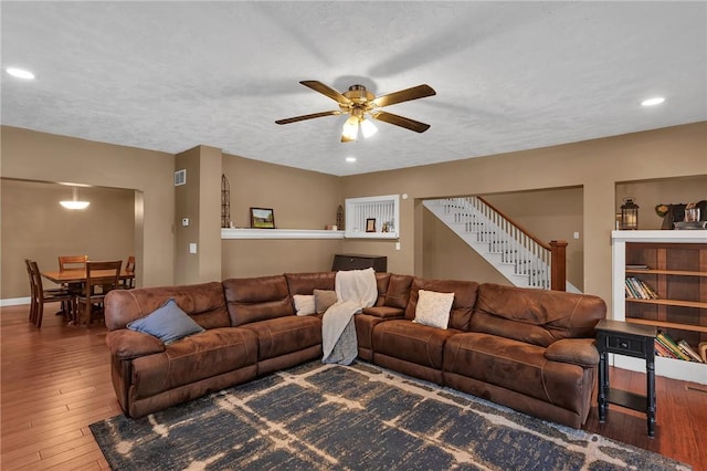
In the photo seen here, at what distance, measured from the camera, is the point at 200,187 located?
456cm

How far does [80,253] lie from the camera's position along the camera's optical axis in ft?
25.1

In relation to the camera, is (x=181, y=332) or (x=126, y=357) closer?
(x=126, y=357)

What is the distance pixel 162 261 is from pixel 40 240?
14.1 feet

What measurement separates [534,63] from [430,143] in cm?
205

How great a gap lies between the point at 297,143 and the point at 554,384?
3.66 meters

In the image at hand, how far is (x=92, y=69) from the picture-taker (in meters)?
2.47

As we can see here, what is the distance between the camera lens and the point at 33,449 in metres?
2.36

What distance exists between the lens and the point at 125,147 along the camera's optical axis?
461 centimetres

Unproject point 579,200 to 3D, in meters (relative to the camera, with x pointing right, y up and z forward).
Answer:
(4.36, 0.67, 6.77)

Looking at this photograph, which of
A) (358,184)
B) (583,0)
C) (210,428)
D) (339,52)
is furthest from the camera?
(358,184)

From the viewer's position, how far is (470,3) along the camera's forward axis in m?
1.76

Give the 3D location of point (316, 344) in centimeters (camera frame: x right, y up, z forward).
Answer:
(-42, -125, 402)

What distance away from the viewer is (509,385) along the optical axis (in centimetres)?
291

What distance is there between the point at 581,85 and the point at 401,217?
3.53 meters

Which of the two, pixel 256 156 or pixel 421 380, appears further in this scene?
pixel 256 156

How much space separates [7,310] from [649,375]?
30.6 ft

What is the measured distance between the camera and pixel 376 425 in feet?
8.74

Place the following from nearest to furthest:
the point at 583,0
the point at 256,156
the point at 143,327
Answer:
1. the point at 583,0
2. the point at 143,327
3. the point at 256,156

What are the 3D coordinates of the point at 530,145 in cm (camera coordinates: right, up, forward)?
(223, 113, 442)

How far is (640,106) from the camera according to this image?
311 cm

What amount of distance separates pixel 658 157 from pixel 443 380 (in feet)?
10.7

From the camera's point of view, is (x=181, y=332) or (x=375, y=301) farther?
(x=375, y=301)
